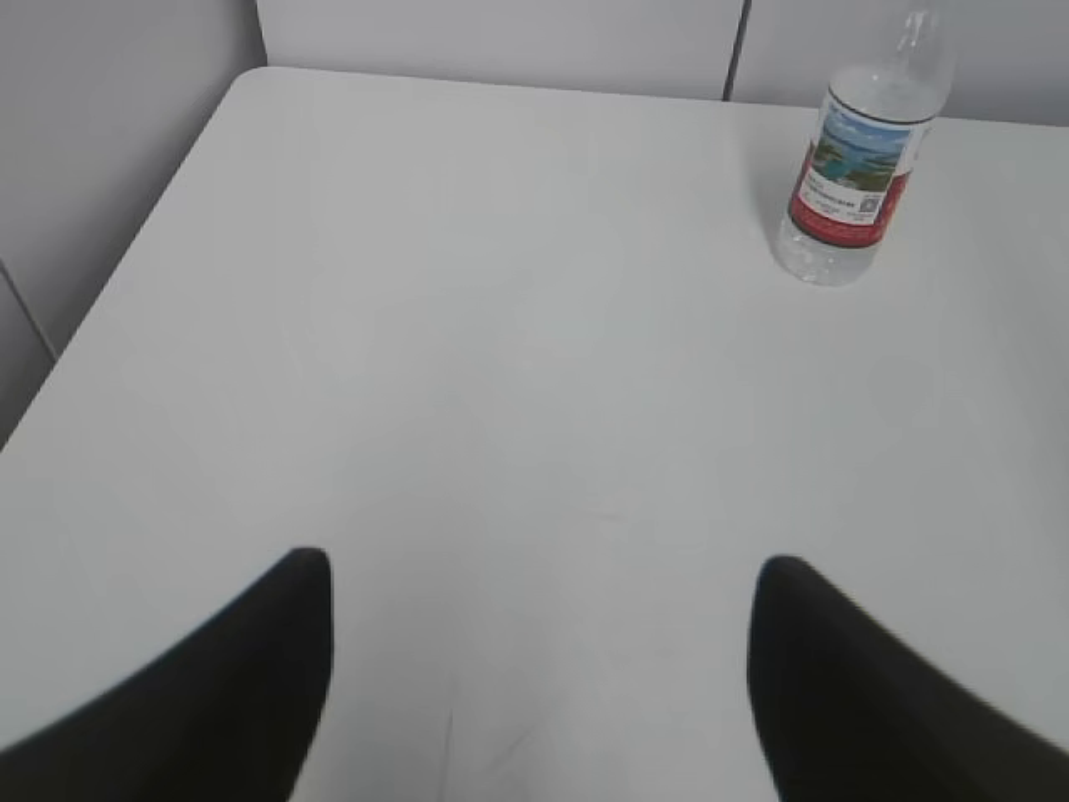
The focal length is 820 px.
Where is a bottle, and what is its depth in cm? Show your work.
Pixel: (881, 107)
Edge pixels: (821, 115), (914, 158)
Size in the image = sqrt((914 - 821)^2 + (158 - 115)^2) = 102 px
Actual size ≈ 5.7 cm
Depth = focal length * actual size / size in the image = 820 * 5.7 / 102 = 45.8 cm
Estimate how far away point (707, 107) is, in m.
0.692
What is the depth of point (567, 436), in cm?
43.8
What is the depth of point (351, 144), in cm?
62.4
